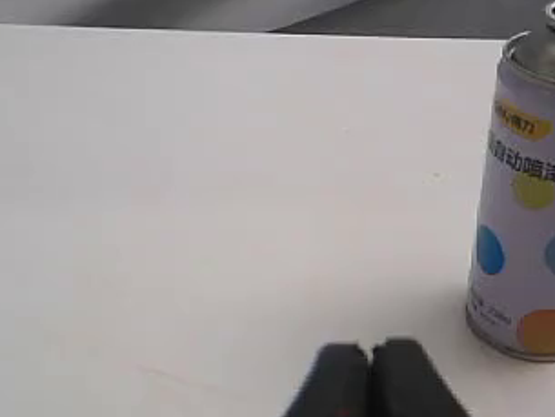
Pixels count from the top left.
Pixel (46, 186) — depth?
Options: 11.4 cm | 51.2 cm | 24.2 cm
51.2 cm
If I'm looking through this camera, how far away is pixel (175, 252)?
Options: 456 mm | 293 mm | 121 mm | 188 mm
456 mm
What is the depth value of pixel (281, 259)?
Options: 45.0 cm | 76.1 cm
45.0 cm
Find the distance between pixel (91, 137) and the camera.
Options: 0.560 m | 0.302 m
0.560 m
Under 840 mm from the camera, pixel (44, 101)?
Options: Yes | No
Yes
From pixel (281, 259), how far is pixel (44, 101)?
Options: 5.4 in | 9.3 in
9.3 in
